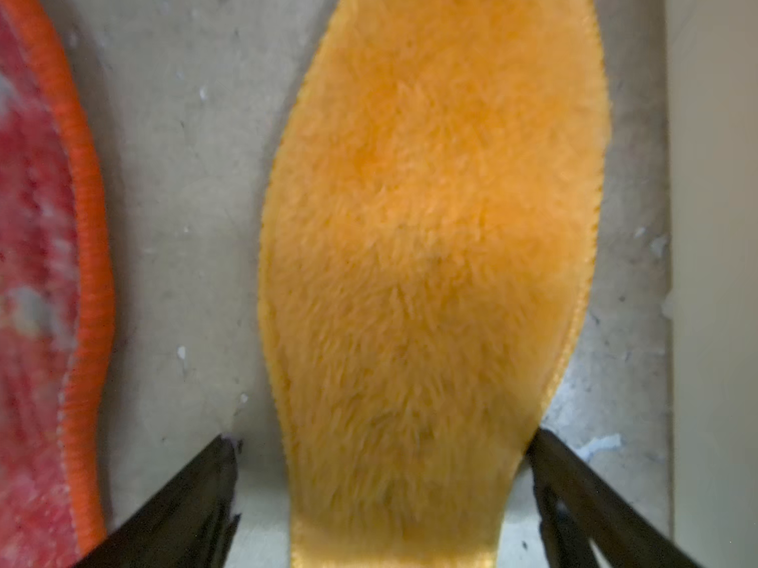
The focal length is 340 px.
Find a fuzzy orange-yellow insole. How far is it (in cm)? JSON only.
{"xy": [430, 216], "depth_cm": 7.7}
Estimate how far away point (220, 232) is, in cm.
8.7
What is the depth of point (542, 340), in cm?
8.1
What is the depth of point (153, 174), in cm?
8.4
